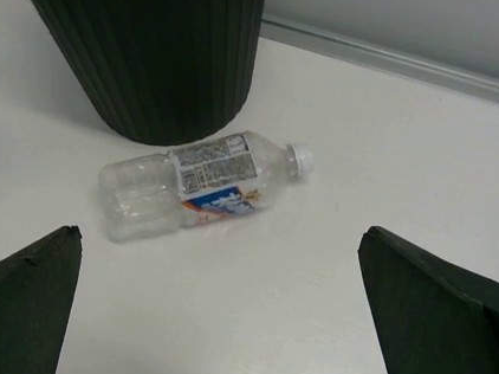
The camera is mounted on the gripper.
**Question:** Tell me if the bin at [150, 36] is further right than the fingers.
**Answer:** no

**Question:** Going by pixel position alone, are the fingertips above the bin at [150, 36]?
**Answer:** no

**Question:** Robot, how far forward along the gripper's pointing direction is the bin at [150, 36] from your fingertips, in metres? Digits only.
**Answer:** 0.209

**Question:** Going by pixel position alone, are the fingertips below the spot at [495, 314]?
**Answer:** no

